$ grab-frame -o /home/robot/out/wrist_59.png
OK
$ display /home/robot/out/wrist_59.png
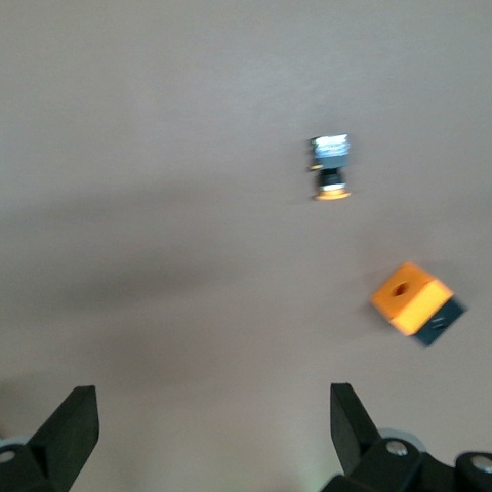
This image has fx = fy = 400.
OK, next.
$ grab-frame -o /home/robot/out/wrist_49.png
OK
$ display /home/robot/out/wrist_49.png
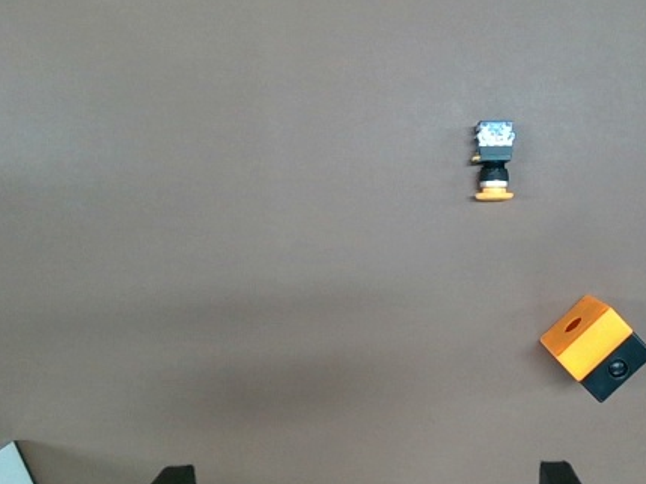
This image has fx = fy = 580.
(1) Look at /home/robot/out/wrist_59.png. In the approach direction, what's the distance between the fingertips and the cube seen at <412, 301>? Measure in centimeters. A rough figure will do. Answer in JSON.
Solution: {"value_cm": 31}
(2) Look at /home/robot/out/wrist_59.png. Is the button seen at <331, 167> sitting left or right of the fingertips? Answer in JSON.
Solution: {"value": "right"}
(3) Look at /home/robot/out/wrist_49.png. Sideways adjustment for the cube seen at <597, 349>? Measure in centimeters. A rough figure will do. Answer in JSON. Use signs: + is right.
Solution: {"right_cm": 19}
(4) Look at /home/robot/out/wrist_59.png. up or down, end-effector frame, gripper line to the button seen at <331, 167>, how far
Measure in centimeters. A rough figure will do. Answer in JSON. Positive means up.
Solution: {"up_cm": 12}
